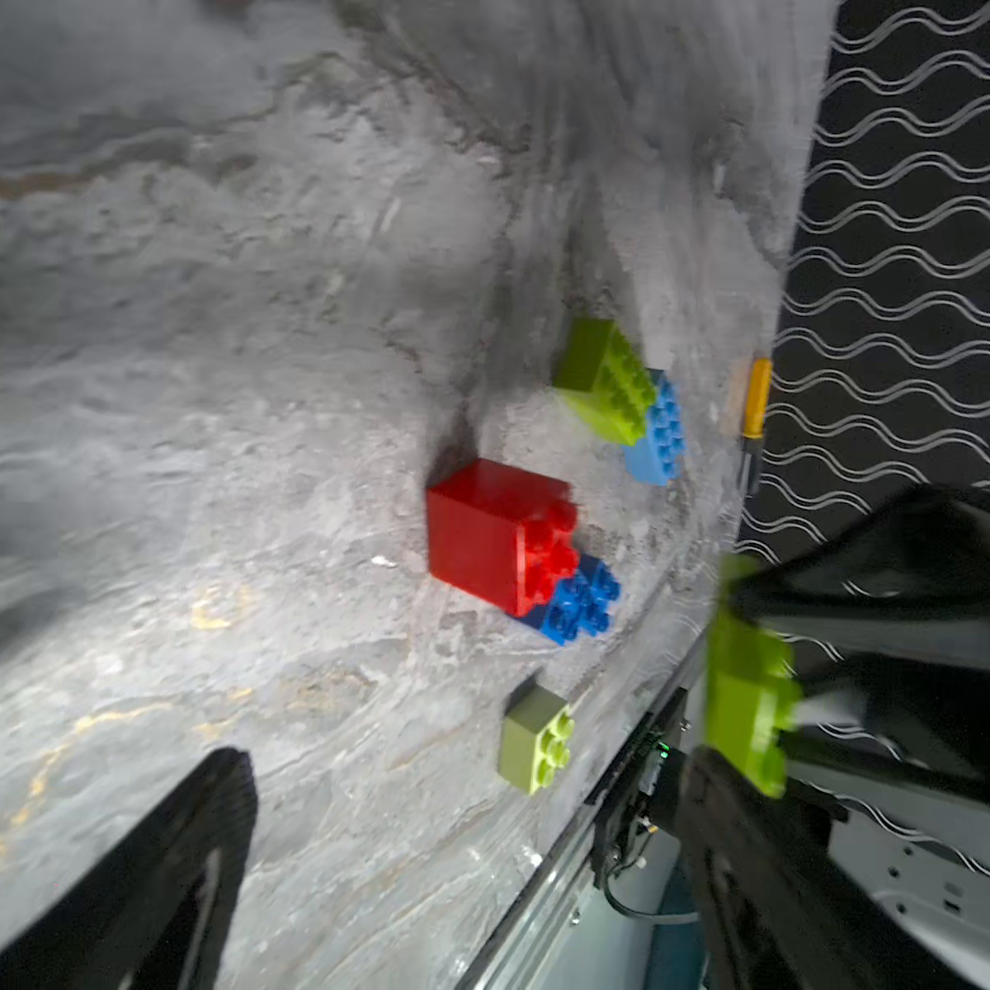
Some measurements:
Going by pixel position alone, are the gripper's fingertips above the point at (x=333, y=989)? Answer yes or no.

yes

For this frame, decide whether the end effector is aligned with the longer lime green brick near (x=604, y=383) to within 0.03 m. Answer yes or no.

no

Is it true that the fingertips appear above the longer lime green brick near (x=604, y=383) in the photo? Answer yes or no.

no

